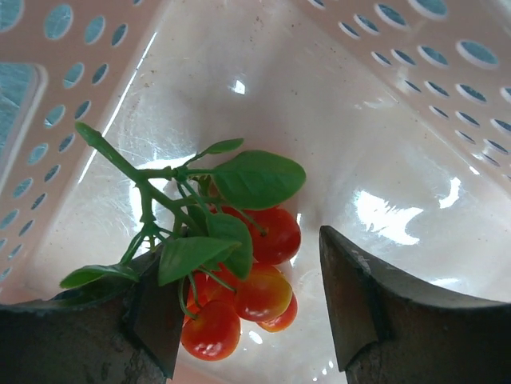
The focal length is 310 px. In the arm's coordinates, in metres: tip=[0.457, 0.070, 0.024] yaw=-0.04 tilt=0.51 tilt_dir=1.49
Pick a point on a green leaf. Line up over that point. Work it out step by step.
Green leaf: at (256, 180)
Going straight down, the gripper lands at: (255, 231)
Offset right in the picture ~ 0.001 m
Offset up in the picture ~ 0.033 m
Picture right, in the arm's axes = (cos(yaw), sin(yaw)) = (cos(-0.04), sin(-0.04)) = (0.999, -0.040)
Picture up, in the arm's axes = (-sin(yaw), cos(yaw)) = (0.040, 0.999)
Move = offset right * picture right + offset up * picture up = 0.001 * (0.999, -0.040) + 0.033 * (0.040, 0.999) = (0.002, 0.033) m
Goal = tip + move = (0.457, 0.070) + (0.002, 0.033) = (0.459, 0.103) m
Distance to move = sqrt(0.002**2 + 0.033**2) = 0.033 m
Lined up before moving (within 0.02 m)? 0.033 >= 0.02, so no
